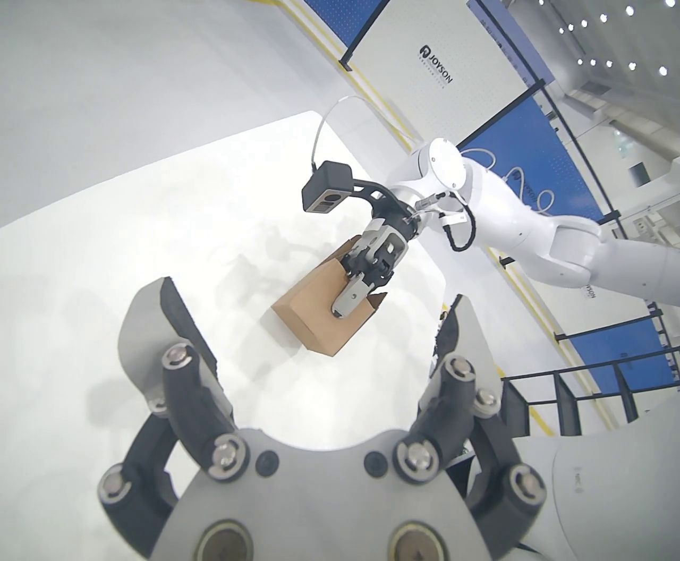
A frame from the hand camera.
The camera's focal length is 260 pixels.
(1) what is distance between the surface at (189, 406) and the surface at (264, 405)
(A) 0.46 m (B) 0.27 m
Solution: B
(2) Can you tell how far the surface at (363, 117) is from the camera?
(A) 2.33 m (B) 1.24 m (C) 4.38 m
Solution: A
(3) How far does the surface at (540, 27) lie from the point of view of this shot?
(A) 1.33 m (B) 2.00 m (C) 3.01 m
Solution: C
